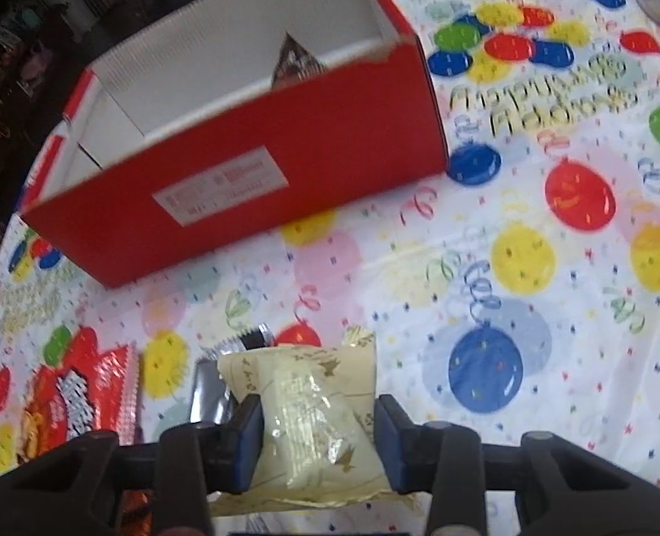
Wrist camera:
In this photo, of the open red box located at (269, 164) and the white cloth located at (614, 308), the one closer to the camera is the white cloth.
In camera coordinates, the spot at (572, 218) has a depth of 9.8 inches.
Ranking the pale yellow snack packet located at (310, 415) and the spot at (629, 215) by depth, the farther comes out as the spot at (629, 215).
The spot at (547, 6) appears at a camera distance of 14.4 inches.
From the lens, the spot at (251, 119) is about 9.5 inches away.
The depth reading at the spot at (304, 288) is 11.4 inches.
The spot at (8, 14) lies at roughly 117.1 inches from the camera.
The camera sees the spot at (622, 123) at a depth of 10.6 inches.
